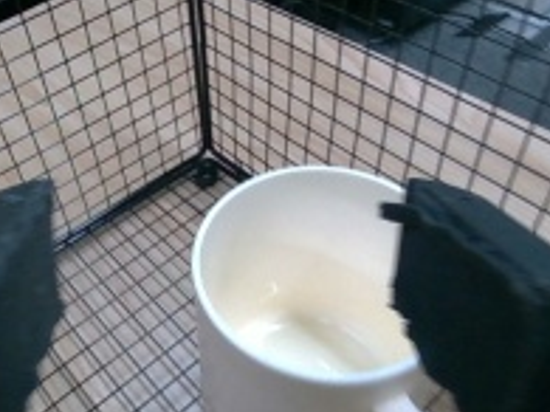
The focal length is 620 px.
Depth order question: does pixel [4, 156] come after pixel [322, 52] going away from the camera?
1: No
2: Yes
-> 1
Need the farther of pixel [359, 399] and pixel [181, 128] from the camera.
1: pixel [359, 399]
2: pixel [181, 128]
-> 2
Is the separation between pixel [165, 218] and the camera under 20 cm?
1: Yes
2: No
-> 2
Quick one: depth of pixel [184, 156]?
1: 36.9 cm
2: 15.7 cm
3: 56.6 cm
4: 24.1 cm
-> 1
